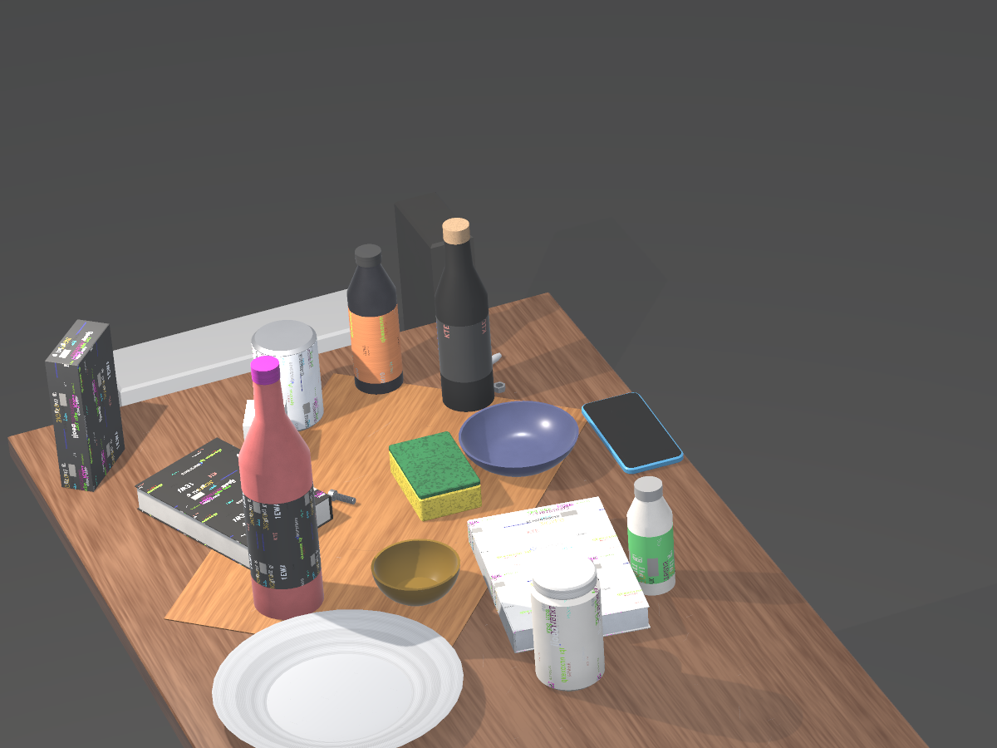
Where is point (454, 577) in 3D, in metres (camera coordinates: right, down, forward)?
(-0.047, 0.216, 4.732)

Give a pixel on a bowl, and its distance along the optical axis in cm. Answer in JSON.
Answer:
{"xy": [415, 571], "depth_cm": 479.4}

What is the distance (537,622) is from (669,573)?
8.68 inches

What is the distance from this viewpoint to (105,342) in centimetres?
495.0

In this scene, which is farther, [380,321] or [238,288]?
[238,288]

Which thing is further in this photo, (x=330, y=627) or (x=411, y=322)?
(x=411, y=322)

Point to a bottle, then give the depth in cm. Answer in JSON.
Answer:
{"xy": [279, 504], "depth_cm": 466.7}

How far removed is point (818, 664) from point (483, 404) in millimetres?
624

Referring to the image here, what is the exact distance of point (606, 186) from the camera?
7.35 m

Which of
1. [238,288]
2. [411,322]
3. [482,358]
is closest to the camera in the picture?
[482,358]

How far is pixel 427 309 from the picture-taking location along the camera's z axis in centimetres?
623.8

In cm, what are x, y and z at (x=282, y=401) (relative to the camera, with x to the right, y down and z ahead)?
(-22.6, 2.9, 463.7)

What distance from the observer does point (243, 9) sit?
7.96 metres

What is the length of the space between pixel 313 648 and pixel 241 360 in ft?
5.81

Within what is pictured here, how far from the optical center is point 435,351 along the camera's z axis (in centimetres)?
518.2

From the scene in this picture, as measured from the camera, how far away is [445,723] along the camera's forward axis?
4.58 metres

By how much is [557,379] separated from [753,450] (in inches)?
62.59

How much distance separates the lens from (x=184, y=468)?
4948 mm

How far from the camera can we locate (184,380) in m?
6.40
